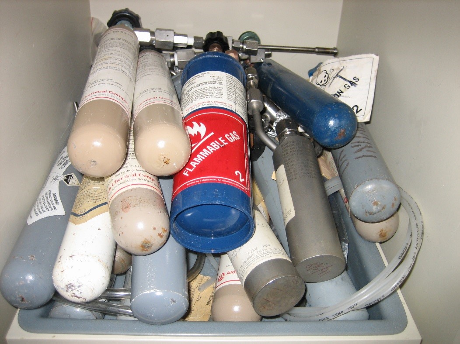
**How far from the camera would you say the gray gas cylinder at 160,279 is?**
451 millimetres.

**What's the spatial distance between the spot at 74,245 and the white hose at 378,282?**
302 millimetres.

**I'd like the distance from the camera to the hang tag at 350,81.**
585 millimetres.

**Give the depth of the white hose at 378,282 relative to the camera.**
487 millimetres.

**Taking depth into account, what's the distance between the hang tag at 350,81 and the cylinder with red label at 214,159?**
233 millimetres.

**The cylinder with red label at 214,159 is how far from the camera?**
449 millimetres.

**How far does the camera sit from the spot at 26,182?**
505 millimetres.

